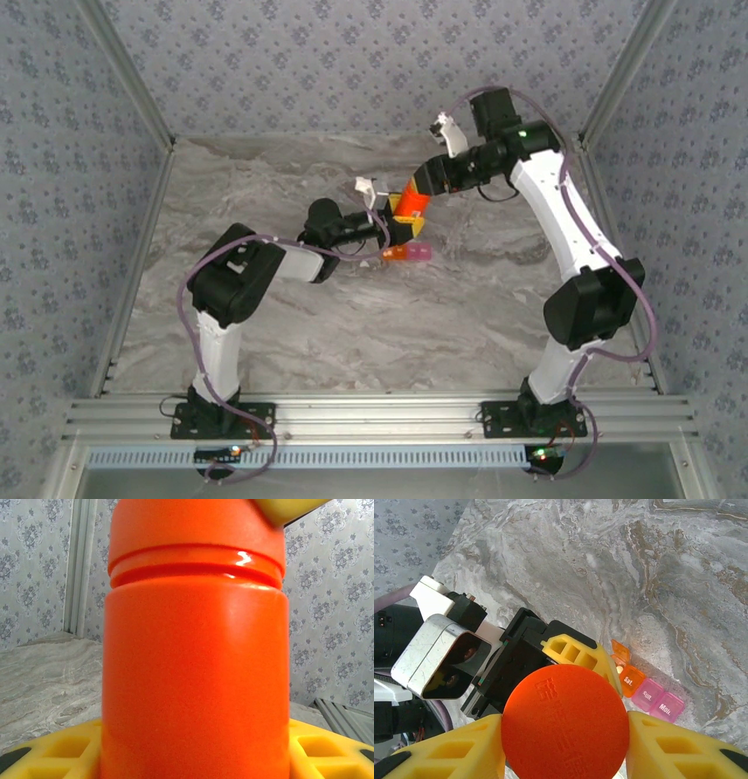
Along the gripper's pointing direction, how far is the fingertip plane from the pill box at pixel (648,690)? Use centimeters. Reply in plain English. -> About 17.2 centimetres, forward only.
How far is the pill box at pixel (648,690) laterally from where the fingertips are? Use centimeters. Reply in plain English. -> 11.4 centimetres right, more or less.
